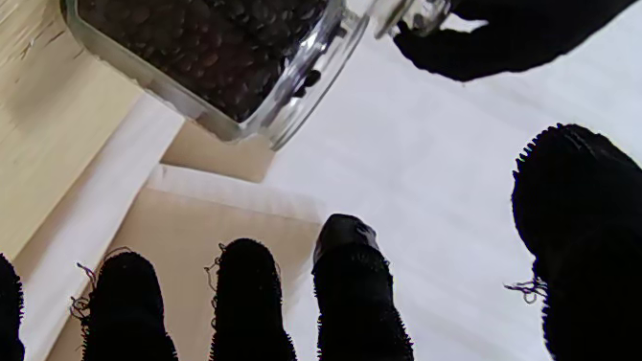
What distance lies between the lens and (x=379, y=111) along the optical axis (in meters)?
0.712

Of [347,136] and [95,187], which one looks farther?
[347,136]

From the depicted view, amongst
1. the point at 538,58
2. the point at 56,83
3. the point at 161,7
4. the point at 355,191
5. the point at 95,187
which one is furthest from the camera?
the point at 355,191

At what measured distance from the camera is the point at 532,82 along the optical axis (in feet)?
2.690

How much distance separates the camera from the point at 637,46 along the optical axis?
92.9 centimetres

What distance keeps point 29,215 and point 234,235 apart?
220 millimetres

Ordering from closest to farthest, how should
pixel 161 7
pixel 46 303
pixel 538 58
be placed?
pixel 161 7, pixel 538 58, pixel 46 303

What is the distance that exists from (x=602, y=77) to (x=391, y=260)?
0.498 meters

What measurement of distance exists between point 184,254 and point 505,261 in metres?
0.396

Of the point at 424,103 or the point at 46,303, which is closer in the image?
the point at 46,303

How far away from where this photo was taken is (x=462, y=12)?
372 mm

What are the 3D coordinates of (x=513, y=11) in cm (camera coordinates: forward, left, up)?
(35.5, -12.6, 11.2)

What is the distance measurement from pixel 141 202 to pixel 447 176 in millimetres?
388

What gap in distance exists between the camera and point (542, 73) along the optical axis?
2.736 ft

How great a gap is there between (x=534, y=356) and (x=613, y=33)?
0.573 metres

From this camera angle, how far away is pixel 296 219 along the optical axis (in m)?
0.622

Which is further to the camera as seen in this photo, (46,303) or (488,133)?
(488,133)

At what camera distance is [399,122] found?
715mm

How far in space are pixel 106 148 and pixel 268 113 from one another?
0.383m

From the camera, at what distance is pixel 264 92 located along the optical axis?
0.259 metres

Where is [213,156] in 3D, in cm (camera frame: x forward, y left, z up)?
(62.1, 13.1, 2.9)

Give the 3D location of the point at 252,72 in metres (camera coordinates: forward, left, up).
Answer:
(0.253, 0.034, 0.054)

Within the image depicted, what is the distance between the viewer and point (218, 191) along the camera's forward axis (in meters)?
0.607
